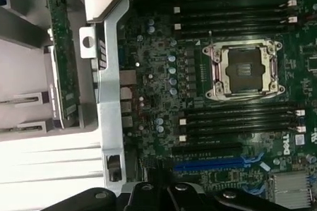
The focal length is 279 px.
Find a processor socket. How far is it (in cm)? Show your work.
Location: (243, 70)
Edges: (211, 72), (276, 67)
Apparent size = √((276 − 211)² + (72 − 67)²) = 65 px
Actual size ≈ 8.4 cm
Depth = focal length × actual size ÷ apparent size = 279 × 8.4 ÷ 65 = 36.1 cm
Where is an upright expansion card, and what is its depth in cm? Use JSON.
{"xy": [59, 59], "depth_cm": 29.4}
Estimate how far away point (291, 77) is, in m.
0.356
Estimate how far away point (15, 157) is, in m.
0.371
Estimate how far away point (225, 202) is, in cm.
9.8
